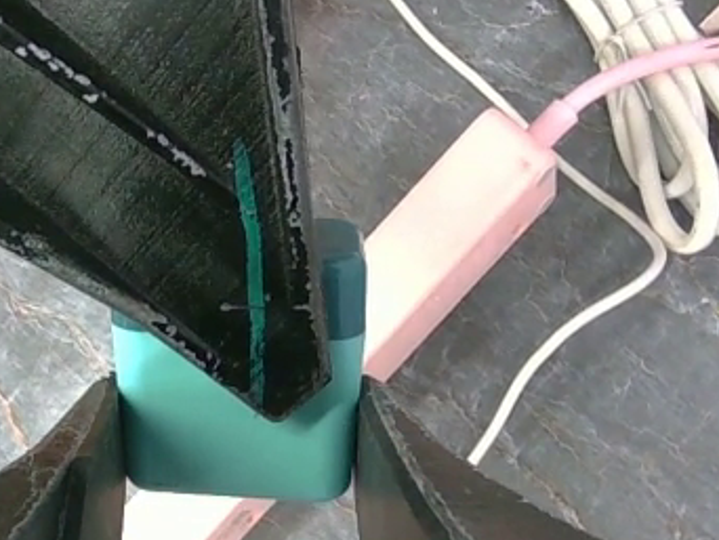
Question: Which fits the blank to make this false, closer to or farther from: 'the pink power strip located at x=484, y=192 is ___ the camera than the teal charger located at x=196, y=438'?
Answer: Closer to

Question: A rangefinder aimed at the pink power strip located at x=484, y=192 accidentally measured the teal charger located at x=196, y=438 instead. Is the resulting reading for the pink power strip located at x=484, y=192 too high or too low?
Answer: Too low

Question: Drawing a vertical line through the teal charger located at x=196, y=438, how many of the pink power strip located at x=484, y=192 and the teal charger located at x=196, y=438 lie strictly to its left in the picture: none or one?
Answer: None

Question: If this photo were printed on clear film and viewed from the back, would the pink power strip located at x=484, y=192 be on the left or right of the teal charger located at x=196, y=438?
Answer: Left

